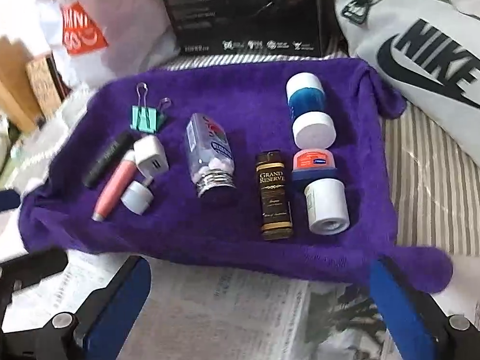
> Viewed upside down, would the blue bottle at (307, 106) look lower in the photo than the dark Grand Reserve bottle at (275, 196)?
A. no
B. yes
B
> Scanning this photo from bottom to top, which of the mint binder clip or the pink tube do you reach last?
A. the pink tube
B. the mint binder clip
B
> Would the dark Grand Reserve bottle at (275, 196) have a bigger row number than the blue bottle at (307, 106) in an image array where row 0 is the top?
A. yes
B. no
A
> If the photo were rotated 90 degrees clockwise, would the mint binder clip appear below or above the dark Grand Reserve bottle at (275, 196)?
A. below
B. above
B
> Sweeping the pink tube away from the dark Grand Reserve bottle at (275, 196) means moving it which way in the image, left or right?
A. left
B. right
A
> Does the blue bottle at (307, 106) sit sideways between the pink tube and the image's right edge?
A. yes
B. no
A
